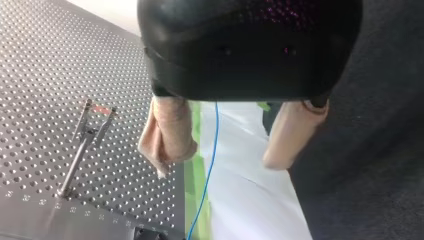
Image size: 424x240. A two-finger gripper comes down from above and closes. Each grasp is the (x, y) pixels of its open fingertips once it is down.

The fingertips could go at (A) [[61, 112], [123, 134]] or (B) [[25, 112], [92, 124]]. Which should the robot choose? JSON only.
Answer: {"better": "A", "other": "finger_hits_object"}

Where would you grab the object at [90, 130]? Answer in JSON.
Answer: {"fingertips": [[70, 120], [114, 131]]}

